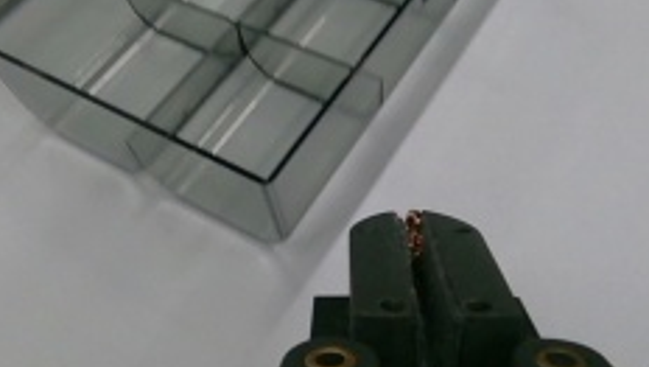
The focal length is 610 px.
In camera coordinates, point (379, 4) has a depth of 26.0 centimeters.
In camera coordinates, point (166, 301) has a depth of 19.6 centimeters.
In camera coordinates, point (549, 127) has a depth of 21.8 centimeters.
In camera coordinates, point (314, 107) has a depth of 23.0 centimeters.
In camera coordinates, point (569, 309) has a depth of 18.0 centimeters.
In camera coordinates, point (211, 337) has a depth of 18.7 centimeters.
